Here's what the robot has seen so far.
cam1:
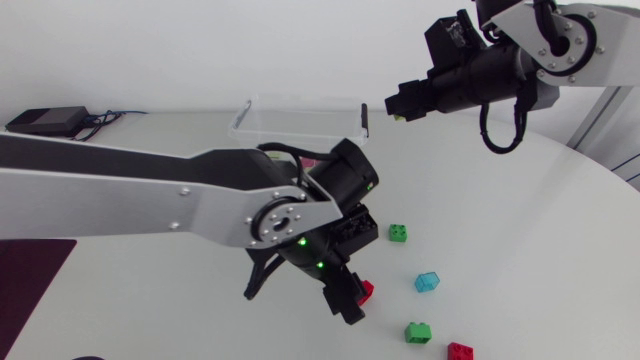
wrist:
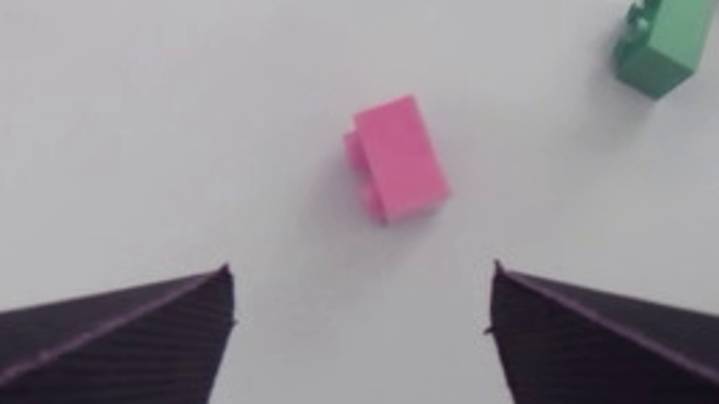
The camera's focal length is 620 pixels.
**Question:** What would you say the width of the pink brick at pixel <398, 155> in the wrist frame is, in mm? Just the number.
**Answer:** 23

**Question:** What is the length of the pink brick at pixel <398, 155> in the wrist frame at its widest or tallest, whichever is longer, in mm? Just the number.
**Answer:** 34

